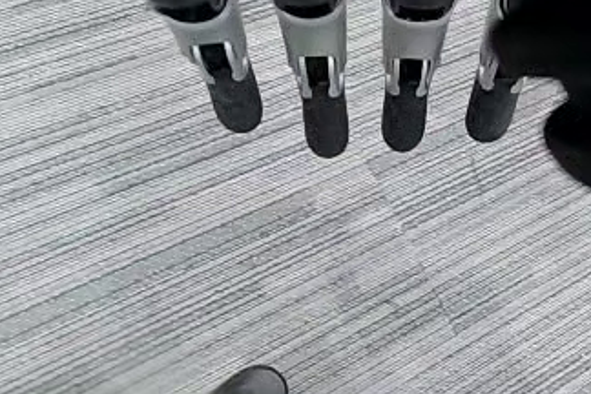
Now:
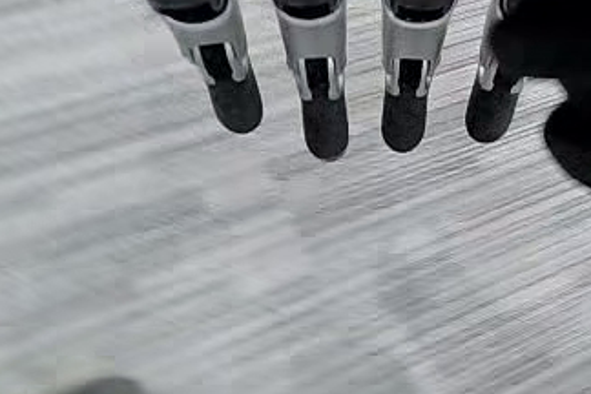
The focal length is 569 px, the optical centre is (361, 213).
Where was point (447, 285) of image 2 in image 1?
[542, 275]
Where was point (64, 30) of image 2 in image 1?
[170, 90]
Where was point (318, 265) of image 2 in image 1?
[427, 273]
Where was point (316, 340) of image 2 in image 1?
[438, 341]
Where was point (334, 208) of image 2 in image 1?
[433, 220]
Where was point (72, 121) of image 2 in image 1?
[191, 172]
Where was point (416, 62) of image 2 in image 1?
on the gripper
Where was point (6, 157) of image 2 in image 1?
[138, 213]
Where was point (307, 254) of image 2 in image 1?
[416, 264]
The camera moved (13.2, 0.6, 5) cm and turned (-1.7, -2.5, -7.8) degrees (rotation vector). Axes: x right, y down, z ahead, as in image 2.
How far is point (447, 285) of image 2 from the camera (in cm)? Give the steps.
Same point in image 1: (542, 275)
Lens distortion: small
Without the rotation = (542, 275) rotated by (1.7, 2.5, 7.8) degrees = (560, 285)
Shift in x = 560 - 447 = 113 px
Pixels from centre = 560 - 361 = 199 px
Depth = (focal length * move right - pixels from centre * move ahead) / shift = (569 * 13.2 - 199 * 5) / 113 = (7510.8 - 995) / 113 = 6515.8 / 113 = 57.7 cm
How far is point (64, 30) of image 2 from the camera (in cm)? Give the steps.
Same point in image 1: (170, 90)
Lens distortion: small
Without the rotation = (170, 90) rotated by (1.7, 2.5, 7.8) degrees = (215, 51)
Shift in x = 215 - 64 = 151 px
Pixels from centre = 215 - 361 = -146 px
Depth = (focal length * move right - pixels from centre * move ahead) / shift = (569 * 13.2 - (-146) * 5) / 151 = (7510.8 - (-730)) / 151 = 8240.8 / 151 = 54.6 cm
